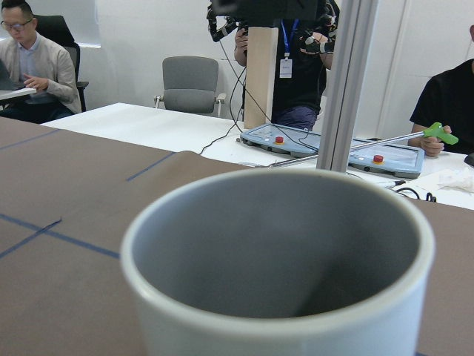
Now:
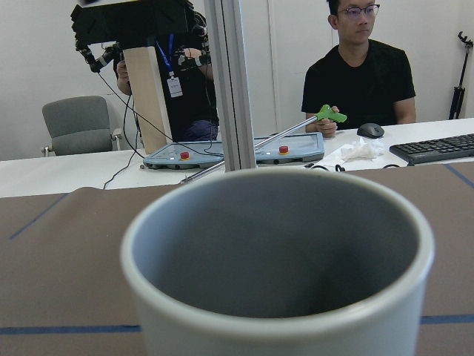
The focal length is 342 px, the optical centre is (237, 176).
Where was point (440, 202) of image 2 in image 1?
out of view
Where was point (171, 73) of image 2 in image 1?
[287, 53]
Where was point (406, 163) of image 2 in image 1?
out of view
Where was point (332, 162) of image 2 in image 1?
[425, 185]
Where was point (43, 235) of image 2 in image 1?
[151, 185]
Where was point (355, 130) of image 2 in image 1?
[463, 157]
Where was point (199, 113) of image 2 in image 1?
[304, 99]
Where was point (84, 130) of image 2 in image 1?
[193, 89]
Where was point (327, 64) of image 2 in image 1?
[455, 78]
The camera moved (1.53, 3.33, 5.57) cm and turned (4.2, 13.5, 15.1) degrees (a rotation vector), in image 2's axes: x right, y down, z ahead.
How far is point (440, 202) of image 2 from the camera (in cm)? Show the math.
Same point in image 1: out of view, so can't triangulate
Estimated depth ≈ 54.3 cm
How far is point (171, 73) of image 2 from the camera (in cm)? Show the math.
Same point in image 1: (287, 53)
Lens distortion: small
Corrected for the turn = (287, 53) rotated by (-4.2, -13.5, -15.1) degrees = (177, 82)
Shift in y = 82 − 73 = 9 px, too small to triangulate
Estimated depth ≈ 160.2 cm
